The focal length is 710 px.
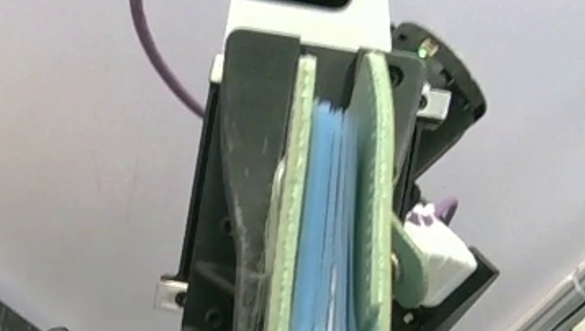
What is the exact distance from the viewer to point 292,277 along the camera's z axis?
11.0 centimetres

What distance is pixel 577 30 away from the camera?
2.421ft

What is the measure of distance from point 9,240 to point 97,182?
141mm

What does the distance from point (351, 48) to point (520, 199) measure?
23.01 inches

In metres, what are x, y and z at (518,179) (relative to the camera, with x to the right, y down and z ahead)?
(0.237, 0.017, 0.774)

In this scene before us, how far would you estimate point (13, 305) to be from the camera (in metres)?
0.839

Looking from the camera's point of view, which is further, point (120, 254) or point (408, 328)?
point (120, 254)

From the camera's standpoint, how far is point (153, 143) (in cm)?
80.8

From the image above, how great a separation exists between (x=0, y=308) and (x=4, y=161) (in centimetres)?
17.8

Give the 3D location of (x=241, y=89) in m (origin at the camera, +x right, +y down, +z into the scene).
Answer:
(-0.016, -0.022, 0.217)

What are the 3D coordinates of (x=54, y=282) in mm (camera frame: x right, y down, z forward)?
(-296, 145, 851)

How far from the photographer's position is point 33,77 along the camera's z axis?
0.802 metres

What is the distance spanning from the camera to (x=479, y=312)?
0.810m

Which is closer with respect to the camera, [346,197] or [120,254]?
[346,197]

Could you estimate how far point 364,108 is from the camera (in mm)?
133

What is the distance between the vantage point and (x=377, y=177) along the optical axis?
0.118 meters

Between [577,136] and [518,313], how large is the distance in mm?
203

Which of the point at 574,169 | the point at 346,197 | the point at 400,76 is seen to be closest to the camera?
the point at 346,197

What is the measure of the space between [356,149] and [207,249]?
0.111 metres

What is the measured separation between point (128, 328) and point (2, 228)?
0.649ft

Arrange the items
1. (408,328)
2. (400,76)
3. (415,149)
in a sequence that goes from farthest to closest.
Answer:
1. (408,328)
2. (415,149)
3. (400,76)

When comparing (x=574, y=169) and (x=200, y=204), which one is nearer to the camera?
(x=200, y=204)

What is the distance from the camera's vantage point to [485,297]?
0.806 m
